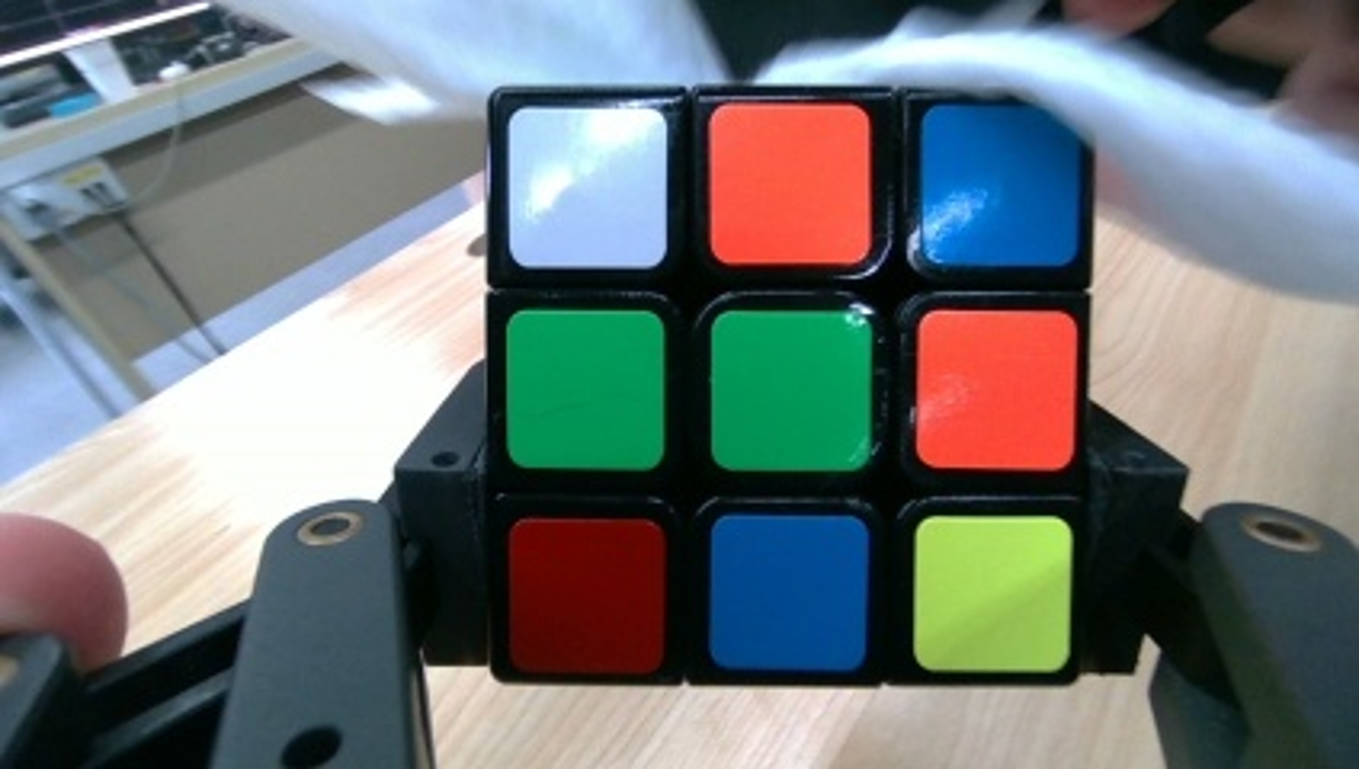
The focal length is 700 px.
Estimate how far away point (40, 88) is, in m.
1.448
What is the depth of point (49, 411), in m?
2.049
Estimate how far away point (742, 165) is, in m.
0.070
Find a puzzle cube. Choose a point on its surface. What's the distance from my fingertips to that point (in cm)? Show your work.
Where the fingertips would meet: at (740, 396), depth ≈ 11.2 cm
Puzzle cube: at (786, 386), depth ≈ 7.2 cm
Ahead = object depth - fingertip depth = 7.2 - 11.2 = -4.0 cm
Right of the fingertips ≈ 0.1 cm
Down from the fingertips ≈ -0.2 cm
Total distance = √(ahead² + right² + down²) = √((-4.0)² + 0.1² + (-0.2)²) = 4.0 cm
